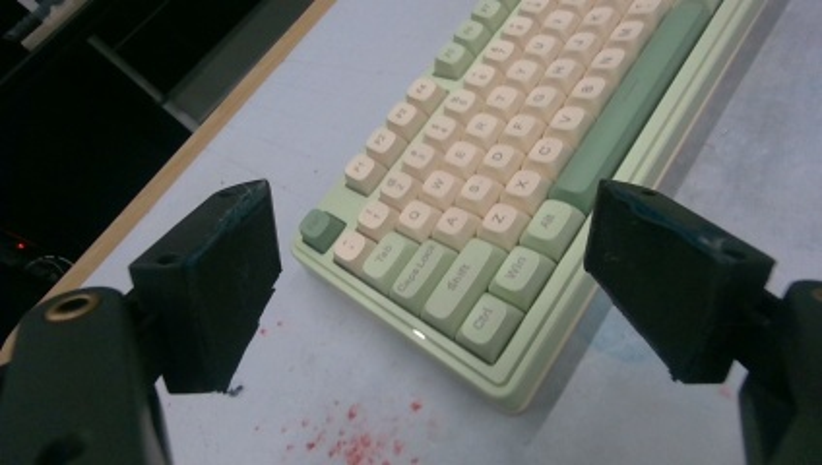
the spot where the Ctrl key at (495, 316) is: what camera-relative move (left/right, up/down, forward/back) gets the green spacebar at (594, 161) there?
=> Left: 1.7 in / down: 2.4 in / back: 0.6 in
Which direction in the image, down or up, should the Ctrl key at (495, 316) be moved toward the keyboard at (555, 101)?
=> Up
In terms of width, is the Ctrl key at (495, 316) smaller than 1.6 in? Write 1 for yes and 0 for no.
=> 1
